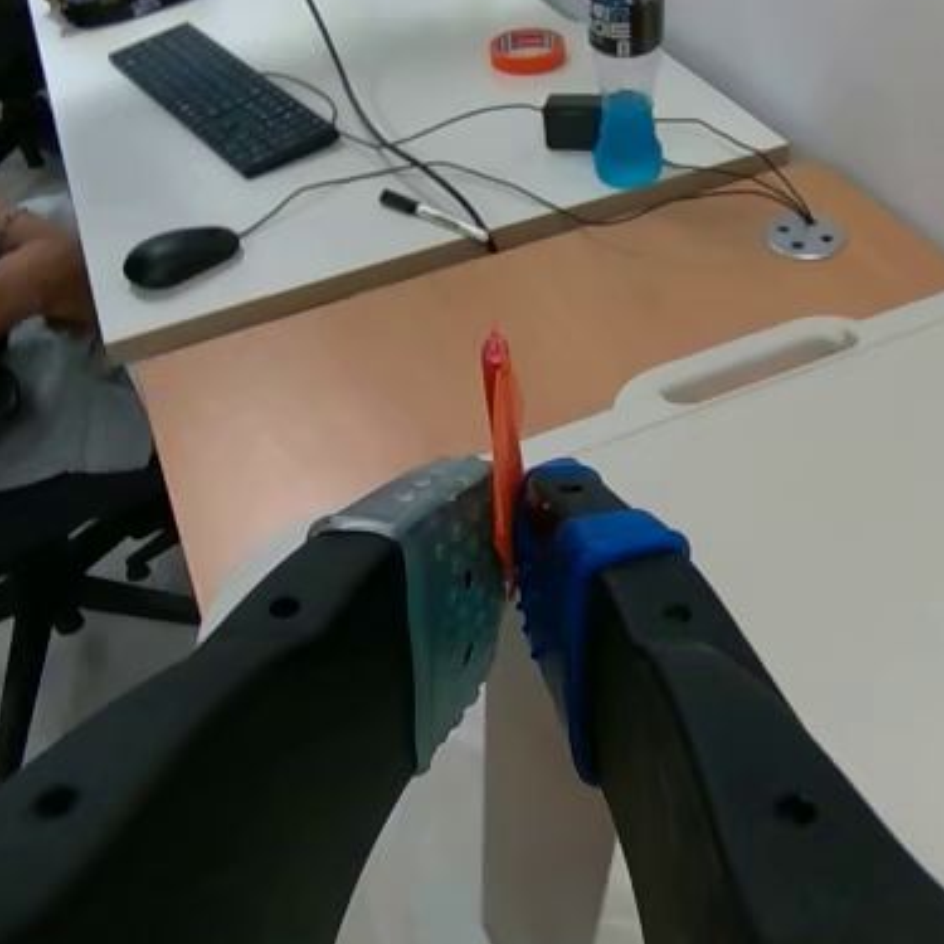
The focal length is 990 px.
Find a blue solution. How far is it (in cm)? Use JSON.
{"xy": [628, 154], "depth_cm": 94.8}
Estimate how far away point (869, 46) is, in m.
0.881
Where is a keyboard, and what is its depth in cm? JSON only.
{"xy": [258, 129], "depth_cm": 102.6}
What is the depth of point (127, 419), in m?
1.049
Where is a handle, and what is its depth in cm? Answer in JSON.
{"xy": [723, 368], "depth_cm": 46.9}
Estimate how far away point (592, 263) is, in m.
0.885
